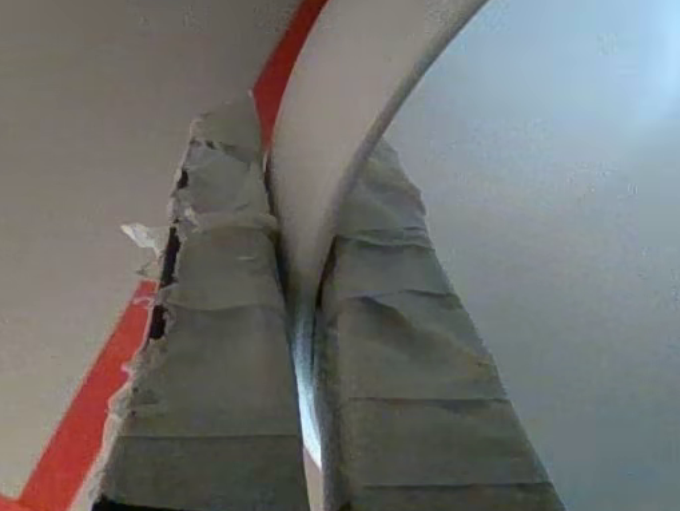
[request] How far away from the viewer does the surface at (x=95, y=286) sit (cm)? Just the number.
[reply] 13.7
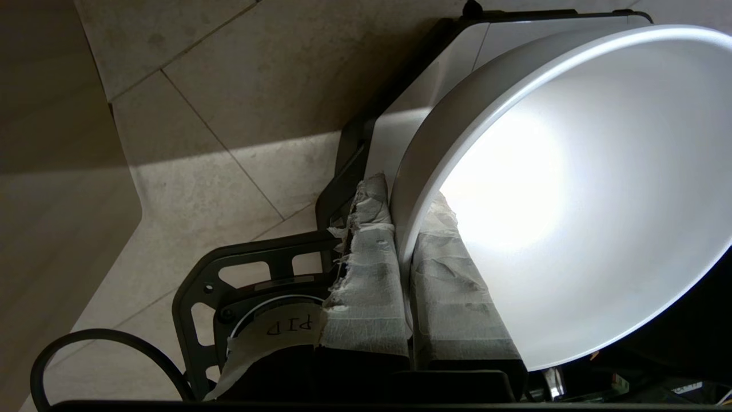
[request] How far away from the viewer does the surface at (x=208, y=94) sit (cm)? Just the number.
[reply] 60.8
